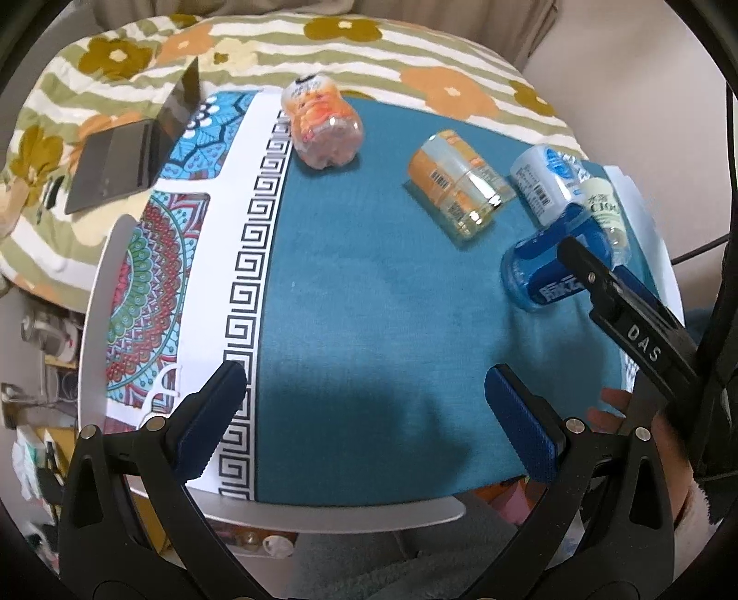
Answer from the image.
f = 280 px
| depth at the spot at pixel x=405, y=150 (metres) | 0.270 |
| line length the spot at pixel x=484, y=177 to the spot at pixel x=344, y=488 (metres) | 0.248 |
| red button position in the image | not visible |
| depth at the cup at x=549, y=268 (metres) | 0.184 |
